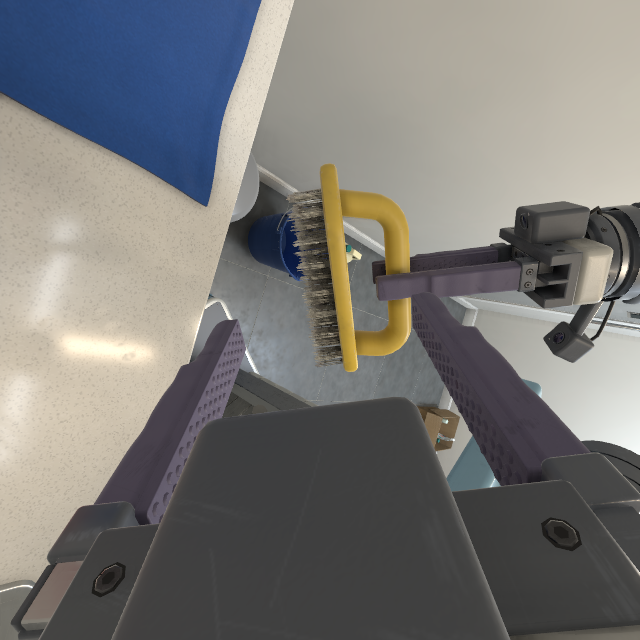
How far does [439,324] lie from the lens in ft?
0.436

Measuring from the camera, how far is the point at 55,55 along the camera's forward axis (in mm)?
286

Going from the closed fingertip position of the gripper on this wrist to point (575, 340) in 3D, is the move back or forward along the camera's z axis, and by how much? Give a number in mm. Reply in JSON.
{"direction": "forward", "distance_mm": 124}

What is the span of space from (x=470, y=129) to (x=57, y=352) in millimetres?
874

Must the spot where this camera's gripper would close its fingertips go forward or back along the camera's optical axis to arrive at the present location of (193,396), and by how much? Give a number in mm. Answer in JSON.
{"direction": "back", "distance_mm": 54}

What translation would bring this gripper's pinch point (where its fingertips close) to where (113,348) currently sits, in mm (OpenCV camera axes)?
(-214, 28, 195)

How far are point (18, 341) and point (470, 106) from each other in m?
0.840

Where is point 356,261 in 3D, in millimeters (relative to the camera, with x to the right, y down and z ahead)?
(208, -333, 2025)

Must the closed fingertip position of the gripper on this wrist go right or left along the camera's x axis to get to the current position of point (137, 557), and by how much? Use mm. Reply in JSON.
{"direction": "left", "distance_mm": 32}

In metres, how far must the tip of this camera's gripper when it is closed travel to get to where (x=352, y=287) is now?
1.896

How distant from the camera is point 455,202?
1.187m

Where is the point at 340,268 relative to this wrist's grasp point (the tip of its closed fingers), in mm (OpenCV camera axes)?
(11, -37, 78)

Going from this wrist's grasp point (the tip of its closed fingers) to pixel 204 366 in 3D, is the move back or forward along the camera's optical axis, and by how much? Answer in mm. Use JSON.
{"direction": "back", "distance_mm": 40}

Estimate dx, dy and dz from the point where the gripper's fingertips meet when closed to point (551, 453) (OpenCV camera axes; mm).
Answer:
(45, 27, -95)

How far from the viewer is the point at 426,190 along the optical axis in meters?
1.160

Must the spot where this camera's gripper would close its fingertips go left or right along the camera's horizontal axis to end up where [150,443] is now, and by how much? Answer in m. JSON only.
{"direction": "left", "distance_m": 0.048}

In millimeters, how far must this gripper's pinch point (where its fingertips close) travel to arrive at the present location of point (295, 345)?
1659

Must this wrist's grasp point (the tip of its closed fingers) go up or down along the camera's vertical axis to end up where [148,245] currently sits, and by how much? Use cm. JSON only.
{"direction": "up", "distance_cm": 7.8}

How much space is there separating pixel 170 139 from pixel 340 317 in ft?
0.857

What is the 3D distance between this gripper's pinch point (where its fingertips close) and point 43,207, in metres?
0.290
